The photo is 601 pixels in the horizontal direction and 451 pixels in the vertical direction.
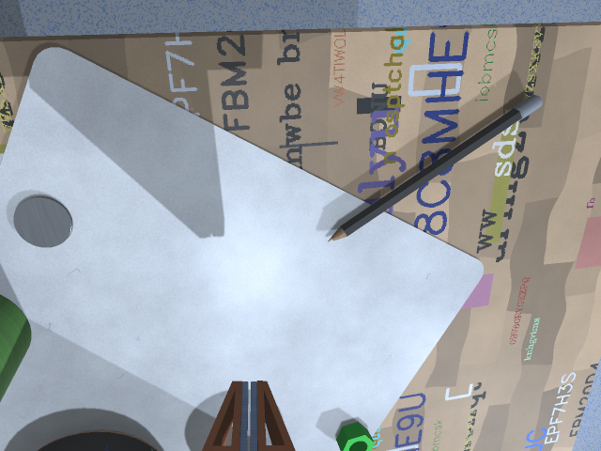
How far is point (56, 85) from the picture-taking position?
13.1 centimetres

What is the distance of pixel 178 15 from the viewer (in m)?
0.64

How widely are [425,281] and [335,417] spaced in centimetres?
10.4

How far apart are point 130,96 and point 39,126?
3.9 centimetres

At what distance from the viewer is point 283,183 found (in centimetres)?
16.8

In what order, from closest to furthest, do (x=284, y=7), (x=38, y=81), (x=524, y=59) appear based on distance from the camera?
(x=38, y=81) → (x=524, y=59) → (x=284, y=7)

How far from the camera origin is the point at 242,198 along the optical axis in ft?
0.54

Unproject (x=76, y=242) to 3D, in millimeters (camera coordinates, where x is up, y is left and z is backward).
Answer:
(-8, 104, -151)

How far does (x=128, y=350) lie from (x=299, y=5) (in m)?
0.73

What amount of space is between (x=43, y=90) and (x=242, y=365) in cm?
16.6

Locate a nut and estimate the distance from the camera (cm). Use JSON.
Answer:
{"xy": [354, 435], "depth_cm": 22.1}

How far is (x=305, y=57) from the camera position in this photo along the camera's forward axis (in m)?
0.15

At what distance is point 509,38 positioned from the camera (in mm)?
177

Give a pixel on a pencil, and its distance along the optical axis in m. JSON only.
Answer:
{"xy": [439, 166], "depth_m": 0.180}

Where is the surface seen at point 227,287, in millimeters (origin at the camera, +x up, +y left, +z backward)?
(-33, 38, -178)

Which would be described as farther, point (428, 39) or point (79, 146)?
point (428, 39)

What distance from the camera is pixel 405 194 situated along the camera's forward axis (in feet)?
0.59

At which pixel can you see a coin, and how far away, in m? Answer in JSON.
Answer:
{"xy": [43, 222], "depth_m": 0.143}

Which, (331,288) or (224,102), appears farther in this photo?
(331,288)

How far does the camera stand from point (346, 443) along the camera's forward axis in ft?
0.72
